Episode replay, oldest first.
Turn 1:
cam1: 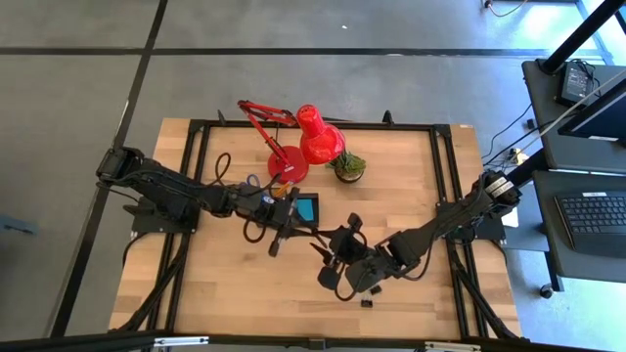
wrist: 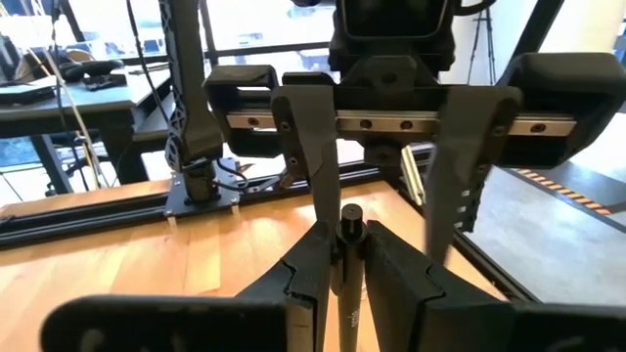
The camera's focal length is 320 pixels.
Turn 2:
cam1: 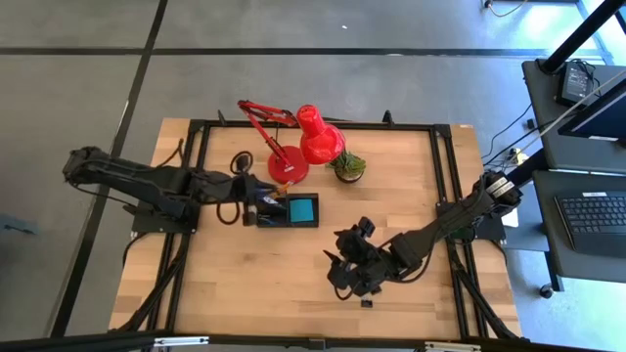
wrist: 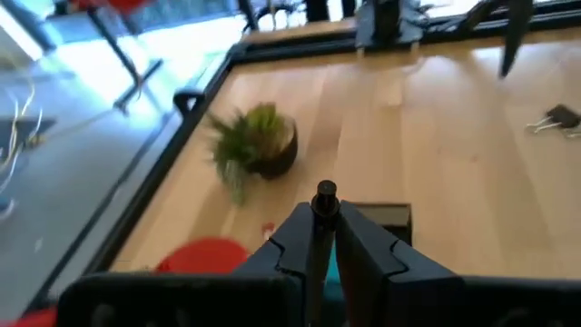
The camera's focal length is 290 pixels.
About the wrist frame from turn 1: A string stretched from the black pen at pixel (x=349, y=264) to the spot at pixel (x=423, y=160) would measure 61 centimeters.
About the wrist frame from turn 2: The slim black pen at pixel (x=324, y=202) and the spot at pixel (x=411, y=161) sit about 34 centimeters from each other.
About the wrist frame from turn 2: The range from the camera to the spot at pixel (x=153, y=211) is 46 centimeters.
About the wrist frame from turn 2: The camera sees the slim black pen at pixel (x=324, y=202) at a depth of 10 centimeters.
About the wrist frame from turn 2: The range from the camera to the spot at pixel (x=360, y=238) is 7 centimeters.
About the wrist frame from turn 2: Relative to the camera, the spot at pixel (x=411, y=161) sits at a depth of 40 centimeters.
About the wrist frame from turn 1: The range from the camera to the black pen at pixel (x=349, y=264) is 11 centimeters.
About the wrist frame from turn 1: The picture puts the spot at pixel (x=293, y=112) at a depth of 15 centimeters.
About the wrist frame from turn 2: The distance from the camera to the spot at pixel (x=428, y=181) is 38 centimeters.
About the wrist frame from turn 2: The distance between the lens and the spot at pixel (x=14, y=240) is 183 centimeters.
